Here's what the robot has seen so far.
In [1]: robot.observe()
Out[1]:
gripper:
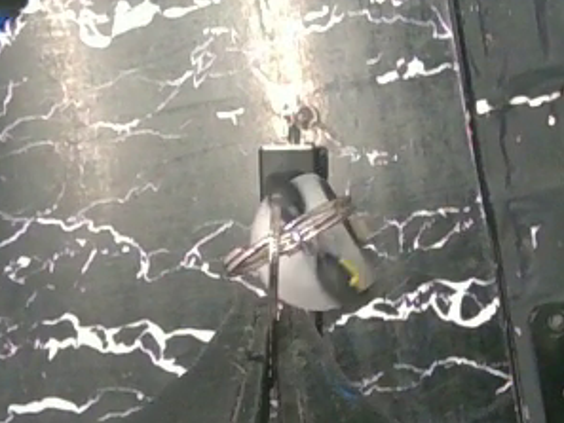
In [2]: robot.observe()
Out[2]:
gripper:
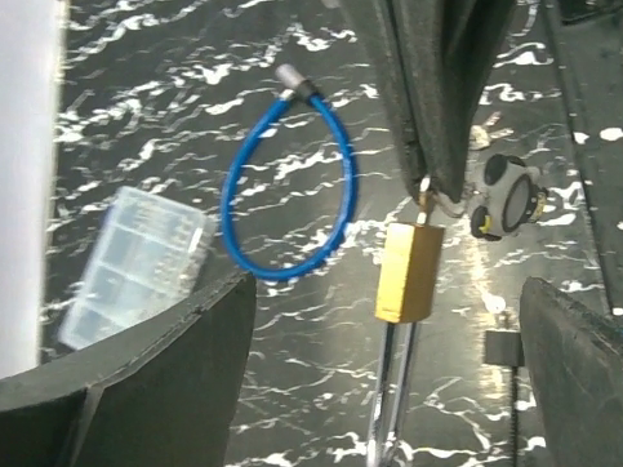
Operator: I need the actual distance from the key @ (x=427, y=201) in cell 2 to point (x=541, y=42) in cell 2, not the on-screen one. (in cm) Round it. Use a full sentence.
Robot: distance from the key @ (x=427, y=201) in cell 2 to point (x=541, y=42) in cell 2 is roughly 48 centimetres
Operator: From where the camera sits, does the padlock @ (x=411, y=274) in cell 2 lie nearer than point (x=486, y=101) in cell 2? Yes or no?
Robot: yes
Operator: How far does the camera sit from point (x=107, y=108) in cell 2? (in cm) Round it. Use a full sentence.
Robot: The photo places point (x=107, y=108) in cell 2 at a depth of 84 centimetres.
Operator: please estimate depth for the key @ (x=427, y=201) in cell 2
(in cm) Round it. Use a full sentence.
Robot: Looking through the camera, the key @ (x=427, y=201) in cell 2 is about 15 centimetres away.
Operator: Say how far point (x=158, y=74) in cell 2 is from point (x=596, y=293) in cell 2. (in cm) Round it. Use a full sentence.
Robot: The estimated distance from point (x=596, y=293) in cell 2 to point (x=158, y=74) in cell 2 is 64 centimetres.
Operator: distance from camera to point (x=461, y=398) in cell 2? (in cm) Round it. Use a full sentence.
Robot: In camera coordinates, point (x=461, y=398) in cell 2 has a depth of 51 centimetres.
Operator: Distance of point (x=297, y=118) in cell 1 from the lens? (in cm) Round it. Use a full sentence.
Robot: The photo places point (x=297, y=118) in cell 1 at a depth of 47 centimetres.
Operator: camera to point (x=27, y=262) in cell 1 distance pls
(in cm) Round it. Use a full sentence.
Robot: The photo places point (x=27, y=262) in cell 1 at a depth of 52 centimetres.
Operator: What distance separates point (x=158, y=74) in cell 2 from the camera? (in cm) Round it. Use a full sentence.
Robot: The estimated depth of point (x=158, y=74) in cell 2 from the camera is 81 centimetres.
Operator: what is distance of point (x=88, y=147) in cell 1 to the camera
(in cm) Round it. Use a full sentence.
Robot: Along the camera's viewing axis, point (x=88, y=147) in cell 1 is 50 centimetres out.
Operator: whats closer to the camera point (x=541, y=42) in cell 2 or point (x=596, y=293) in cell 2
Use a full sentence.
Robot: Weighing point (x=541, y=42) in cell 2 against point (x=596, y=293) in cell 2 for camera distance, the nearer is point (x=596, y=293) in cell 2.
